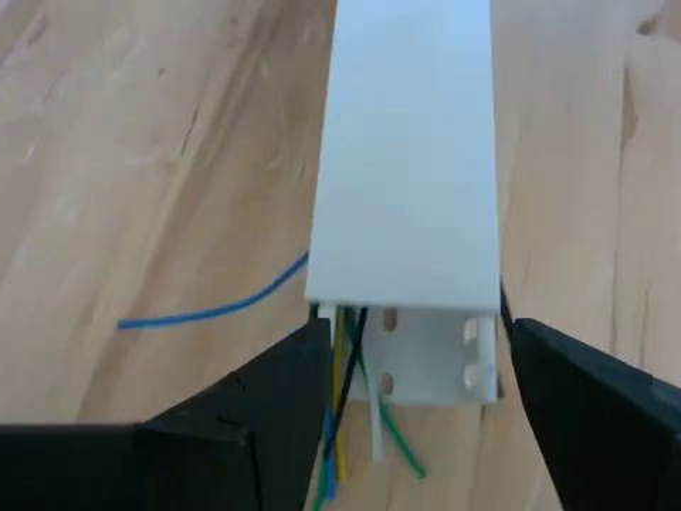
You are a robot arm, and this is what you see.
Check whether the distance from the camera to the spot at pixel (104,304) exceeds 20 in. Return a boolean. False
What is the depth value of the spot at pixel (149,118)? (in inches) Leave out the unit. 8.0
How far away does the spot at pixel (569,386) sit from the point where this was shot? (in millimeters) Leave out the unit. 73
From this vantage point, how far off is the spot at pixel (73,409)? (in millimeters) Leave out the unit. 164
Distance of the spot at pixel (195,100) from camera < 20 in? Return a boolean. True
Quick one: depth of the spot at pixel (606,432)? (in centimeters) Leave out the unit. 6.3
